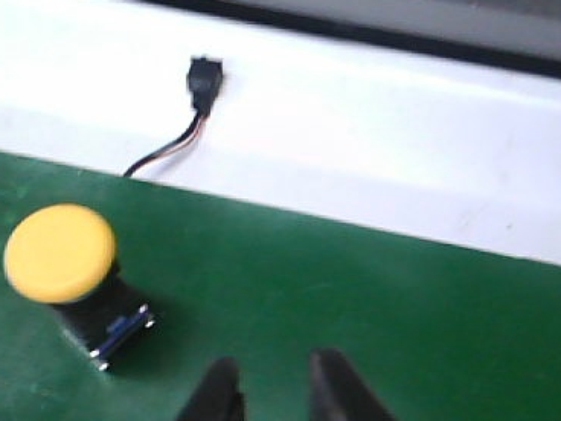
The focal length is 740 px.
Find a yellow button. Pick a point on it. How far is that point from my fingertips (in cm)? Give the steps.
Where the fingertips would meet: at (282, 412), depth ≈ 11.7 cm
Yellow button: at (61, 252), depth ≈ 26.0 cm
Forward = object depth − fingertip depth = 26.0 − 11.7 = 14.3 cm
Right of the fingertips ≈ -7.6 cm
Down from the fingertips ≈ -1.7 cm
Straight-line distance = √(forward² + right² + down²) = √(14.3² + (-7.6)² + (-1.7)²) = 16.3 cm
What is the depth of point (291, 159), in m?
0.45
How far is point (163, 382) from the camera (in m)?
0.31
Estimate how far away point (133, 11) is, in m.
0.51
